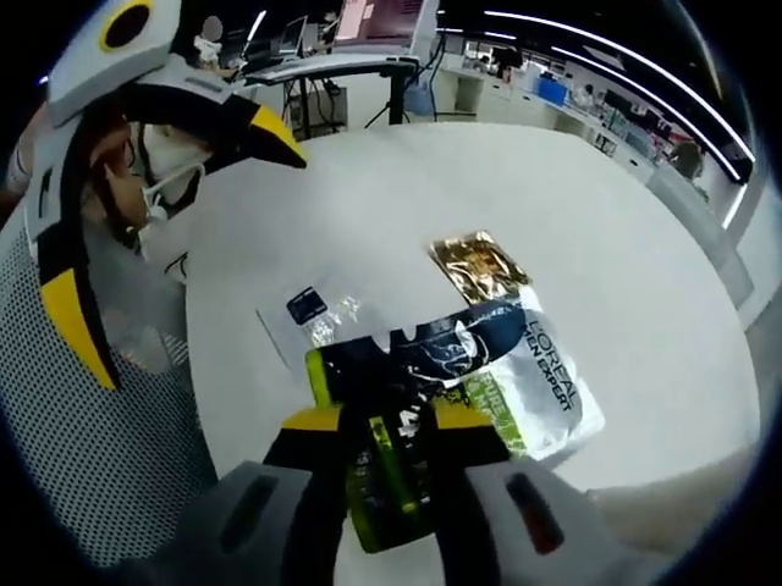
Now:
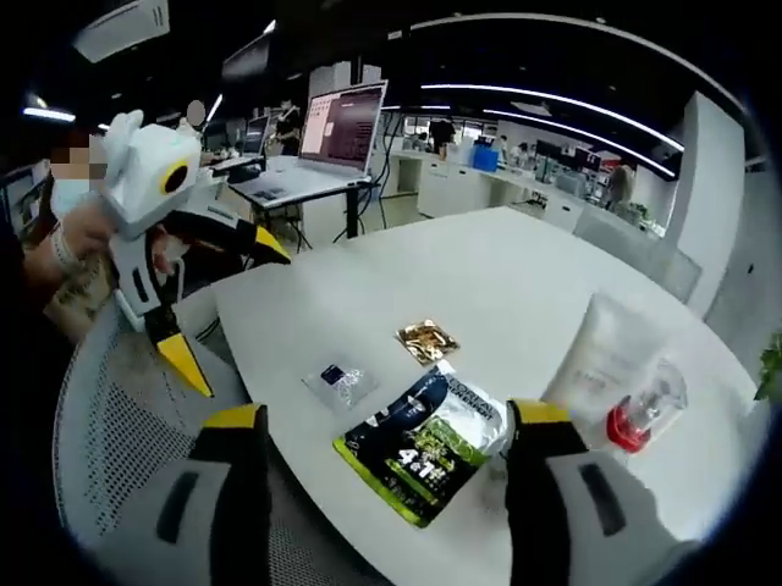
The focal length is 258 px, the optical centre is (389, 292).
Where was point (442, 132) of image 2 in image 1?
[507, 58]
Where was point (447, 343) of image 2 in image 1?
[513, 275]
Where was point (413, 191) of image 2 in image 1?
[472, 111]
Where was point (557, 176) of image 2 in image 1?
[625, 130]
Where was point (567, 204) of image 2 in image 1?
[635, 159]
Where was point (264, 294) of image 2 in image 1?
[254, 183]
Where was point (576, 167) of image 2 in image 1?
[644, 129]
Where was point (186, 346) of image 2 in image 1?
moved
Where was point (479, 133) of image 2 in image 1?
[546, 69]
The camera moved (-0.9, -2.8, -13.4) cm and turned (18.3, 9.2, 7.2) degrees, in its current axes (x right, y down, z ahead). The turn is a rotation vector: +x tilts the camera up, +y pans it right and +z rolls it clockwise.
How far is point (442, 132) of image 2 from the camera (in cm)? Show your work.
Same point in image 1: (507, 58)
Lens distortion: too large to triangulate
Depth ≈ 350.9 cm
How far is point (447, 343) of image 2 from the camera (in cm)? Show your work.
Same point in image 1: (513, 275)
Lens distortion: too large to triangulate
Depth ≈ 32.8 cm
